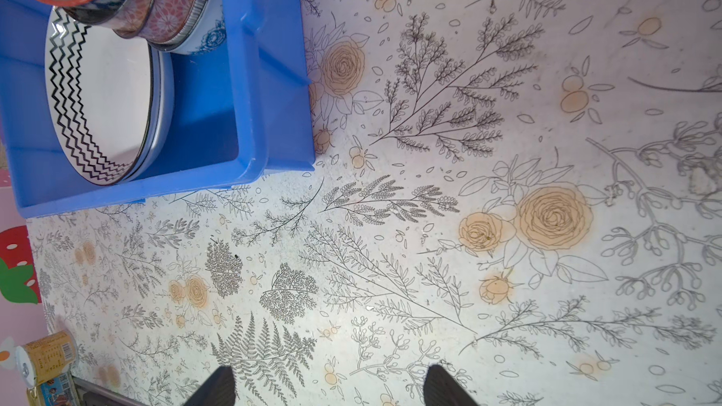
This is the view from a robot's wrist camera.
Prompt: What left-right shift would put the TCP in line with the zigzag-rimmed plate at 114,97, in inches? Answer in JSON. Use signs: + is right.
Response: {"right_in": -10.1}

Prompt: How far past the fingertips, in the pointing direction, is the zigzag-rimmed plate at 114,97, in inches? Answer in JSON.
Response: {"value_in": 11.9}

Prompt: Where is the zigzag-rimmed plate at 114,97 vertically relative to where my hand is pointing, in the wrist camera image, in inches? Answer in JSON. Count up as positive.
Response: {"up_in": 2.8}

